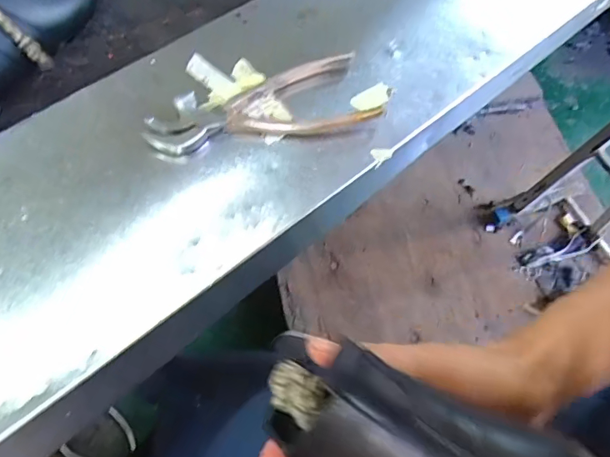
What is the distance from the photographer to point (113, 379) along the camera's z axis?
325 mm

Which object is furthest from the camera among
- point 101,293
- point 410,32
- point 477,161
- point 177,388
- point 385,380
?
point 477,161

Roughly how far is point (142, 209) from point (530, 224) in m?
0.93

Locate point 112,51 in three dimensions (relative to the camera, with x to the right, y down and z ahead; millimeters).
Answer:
(-199, -184, 489)

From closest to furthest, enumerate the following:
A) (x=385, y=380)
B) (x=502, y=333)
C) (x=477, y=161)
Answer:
1. (x=385, y=380)
2. (x=502, y=333)
3. (x=477, y=161)

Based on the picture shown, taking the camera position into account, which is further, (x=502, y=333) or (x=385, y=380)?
(x=502, y=333)

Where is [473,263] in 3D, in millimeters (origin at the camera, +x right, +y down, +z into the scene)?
(360, 74, 1003)

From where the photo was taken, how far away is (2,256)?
1.132 feet

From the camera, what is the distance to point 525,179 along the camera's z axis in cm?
112.6

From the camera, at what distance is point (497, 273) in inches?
39.16

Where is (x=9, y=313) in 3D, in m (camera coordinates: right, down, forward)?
(-0.205, 0.059, 0.327)

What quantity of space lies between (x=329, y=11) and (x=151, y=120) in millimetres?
211

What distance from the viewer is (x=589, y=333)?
10.85 inches

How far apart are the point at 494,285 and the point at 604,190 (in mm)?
443

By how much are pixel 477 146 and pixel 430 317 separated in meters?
0.47

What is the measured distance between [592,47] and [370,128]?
4.556 feet

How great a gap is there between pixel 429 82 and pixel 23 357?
1.293ft

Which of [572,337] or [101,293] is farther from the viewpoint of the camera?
[101,293]

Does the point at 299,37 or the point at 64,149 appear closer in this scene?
the point at 64,149

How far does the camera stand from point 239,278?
14.17 inches

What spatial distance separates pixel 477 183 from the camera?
1.12m

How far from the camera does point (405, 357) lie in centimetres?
24.3

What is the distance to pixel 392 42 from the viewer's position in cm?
45.1
